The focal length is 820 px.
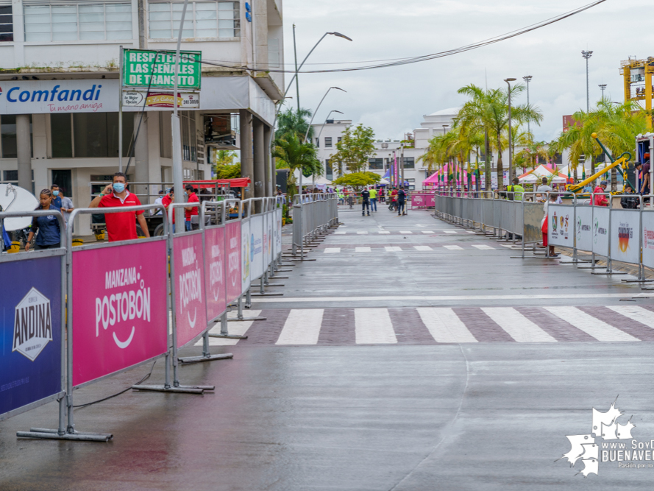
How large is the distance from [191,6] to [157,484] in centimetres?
3520

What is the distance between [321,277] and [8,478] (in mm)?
13317

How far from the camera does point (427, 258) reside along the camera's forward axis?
898 inches

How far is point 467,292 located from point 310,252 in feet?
37.2

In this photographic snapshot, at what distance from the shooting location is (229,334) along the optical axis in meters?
11.0

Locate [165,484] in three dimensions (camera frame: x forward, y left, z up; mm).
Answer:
(5120, 1005, -1487)

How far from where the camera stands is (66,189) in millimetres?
40502

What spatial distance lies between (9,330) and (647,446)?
4326mm

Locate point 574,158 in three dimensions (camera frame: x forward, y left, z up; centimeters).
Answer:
(6034, -1831, 643)

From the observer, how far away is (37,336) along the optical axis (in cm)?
548

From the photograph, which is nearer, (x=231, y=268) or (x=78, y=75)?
(x=231, y=268)

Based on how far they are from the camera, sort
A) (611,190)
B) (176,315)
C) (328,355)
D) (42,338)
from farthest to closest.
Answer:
(611,190) → (328,355) → (176,315) → (42,338)

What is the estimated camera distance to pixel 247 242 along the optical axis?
41.7ft

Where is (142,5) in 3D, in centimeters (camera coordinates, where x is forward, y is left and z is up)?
(3719, 836, 1086)

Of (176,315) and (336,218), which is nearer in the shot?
(176,315)

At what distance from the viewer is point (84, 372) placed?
19.9ft

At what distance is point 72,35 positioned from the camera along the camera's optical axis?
121 feet

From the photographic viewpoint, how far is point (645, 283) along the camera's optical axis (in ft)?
50.9

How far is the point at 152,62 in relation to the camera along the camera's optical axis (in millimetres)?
27870

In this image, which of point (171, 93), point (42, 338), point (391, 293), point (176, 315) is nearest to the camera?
point (42, 338)

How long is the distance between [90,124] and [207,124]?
1251 centimetres

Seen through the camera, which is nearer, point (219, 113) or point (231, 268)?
point (231, 268)

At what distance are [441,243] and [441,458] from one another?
78.3 ft
